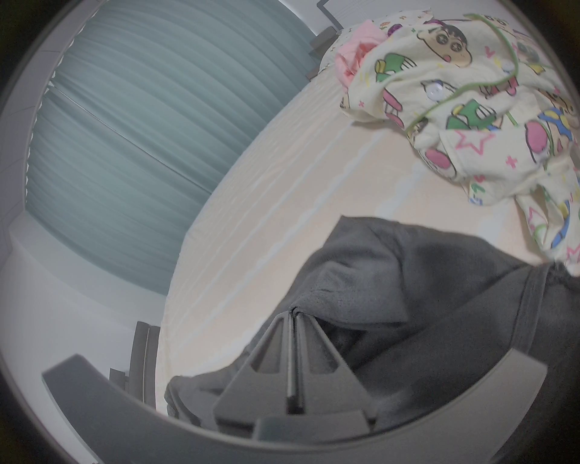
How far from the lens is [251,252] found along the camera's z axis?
239 mm

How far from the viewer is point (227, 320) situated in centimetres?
20.1

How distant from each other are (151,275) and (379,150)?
240.9cm

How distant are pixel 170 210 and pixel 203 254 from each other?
47.28 inches

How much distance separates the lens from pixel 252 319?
0.168 meters

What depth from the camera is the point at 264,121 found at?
1.128 m

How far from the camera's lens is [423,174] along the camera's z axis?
10.4 cm

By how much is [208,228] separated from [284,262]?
475 millimetres

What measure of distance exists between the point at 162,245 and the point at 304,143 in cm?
181.7

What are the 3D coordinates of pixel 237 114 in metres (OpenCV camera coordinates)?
(-0.413, -0.935, 1.027)

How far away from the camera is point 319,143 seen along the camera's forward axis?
25.6 cm

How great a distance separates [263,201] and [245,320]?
20.8 cm

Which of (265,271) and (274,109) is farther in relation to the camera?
(274,109)

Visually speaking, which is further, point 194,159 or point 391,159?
point 194,159

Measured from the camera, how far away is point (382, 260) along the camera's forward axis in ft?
0.323

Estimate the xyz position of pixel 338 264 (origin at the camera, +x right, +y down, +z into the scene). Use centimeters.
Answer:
(3.7, 2.5, 11.4)

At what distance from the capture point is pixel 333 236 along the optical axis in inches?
5.54

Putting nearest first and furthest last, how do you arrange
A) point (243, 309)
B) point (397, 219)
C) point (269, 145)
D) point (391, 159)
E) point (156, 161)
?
point (397, 219)
point (391, 159)
point (243, 309)
point (269, 145)
point (156, 161)

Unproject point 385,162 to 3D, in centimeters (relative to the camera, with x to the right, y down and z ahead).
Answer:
(10.0, -7.2, 13.8)

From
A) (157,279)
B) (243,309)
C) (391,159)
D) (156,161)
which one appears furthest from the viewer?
(157,279)

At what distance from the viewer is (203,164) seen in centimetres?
115.0

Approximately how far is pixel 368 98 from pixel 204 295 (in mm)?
419
